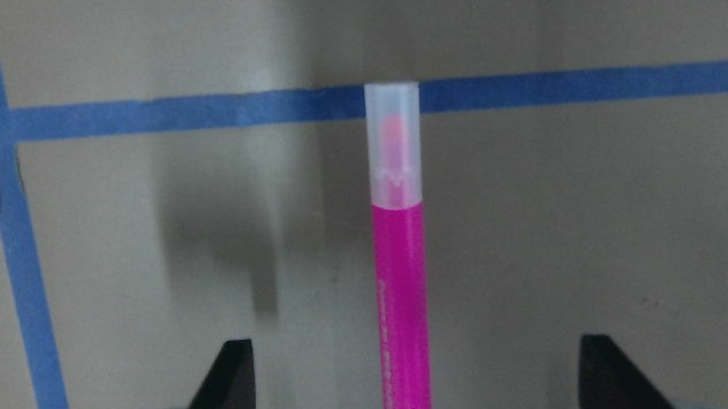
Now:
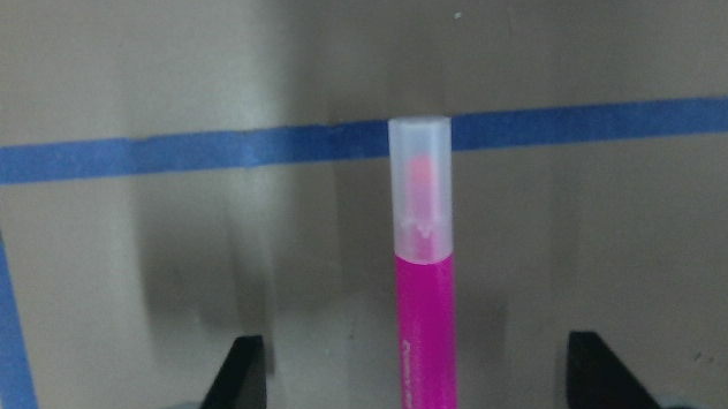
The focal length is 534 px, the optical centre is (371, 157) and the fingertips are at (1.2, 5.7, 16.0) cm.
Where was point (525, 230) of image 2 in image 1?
[489, 183]
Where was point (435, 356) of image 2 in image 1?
[408, 294]
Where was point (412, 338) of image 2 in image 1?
[387, 278]
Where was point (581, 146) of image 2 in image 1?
[536, 109]
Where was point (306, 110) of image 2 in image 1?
[293, 76]
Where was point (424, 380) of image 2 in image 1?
[397, 317]
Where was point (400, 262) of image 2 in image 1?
[375, 208]
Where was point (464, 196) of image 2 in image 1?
[433, 152]
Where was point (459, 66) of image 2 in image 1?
[426, 37]
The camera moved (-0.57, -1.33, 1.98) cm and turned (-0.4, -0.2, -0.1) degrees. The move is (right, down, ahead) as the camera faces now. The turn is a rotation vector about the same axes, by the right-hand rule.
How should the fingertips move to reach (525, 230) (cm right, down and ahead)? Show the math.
In image 1: (489, 183)
Lens distortion: small
Without the rotation = (489, 183) rotated by (0.4, 0.2, 0.1) degrees = (491, 179)
Parallax in y = 179 − 230 = -51 px
Pixels from centre = 179 − 157 = 22 px
Depth = (focal length × move down − pixels from centre × move ahead) ÷ parallax = (534 × (-1.33) − 22 × 1.98) ÷ (-51) = (-710.22 − 43.56) ÷ (-51) = -753.78 ÷ (-51) = 14.8 cm
Right of the camera = (x − centre x) × depth ÷ focal length = (525 − 371) × 14.8 ÷ 534 = 4.3 cm
Down from the camera = (y − centre y) × depth ÷ focal length = (230 − 157) × 14.8 ÷ 534 = 2.0 cm
Offset = (right, down, depth) − fingertips = (4.3, 2.0, 14.8) − (1.2, 5.7, 16.0) = (3.1, -3.7, -1.2) cm
Would the fingertips close on that exact spot? no
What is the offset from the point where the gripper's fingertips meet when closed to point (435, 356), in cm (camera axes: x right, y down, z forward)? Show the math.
In image 1: (408, 294)
Lens distortion: small
Without the rotation = (408, 294) rotated by (0.4, 0.2, 0.1) degrees = (410, 290)
Parallax in y = 290 − 356 = -66 px
Pixels from centre = 290 − 157 = 133 px
Depth = (focal length × move down − pixels from centre × move ahead) ÷ parallax = (534 × (-1.33) − 133 × 1.98) ÷ (-66) = (-710.22 − 263.34) ÷ (-66) = -973.56 ÷ (-66) = 14.8 cm
Right of the camera = (x − centre x) × depth ÷ focal length = (435 − 371) × 14.8 ÷ 534 = 1.8 cm
Down from the camera = (y − centre y) × depth ÷ focal length = (356 − 157) × 14.8 ÷ 534 = 5.5 cm
Offset = (right, down, depth) − fingertips = (1.8, 5.5, 14.8) − (1.2, 5.7, 16.0) = (0.6, -0.2, -1.2) cm
Would the fingertips close on that exact spot? yes
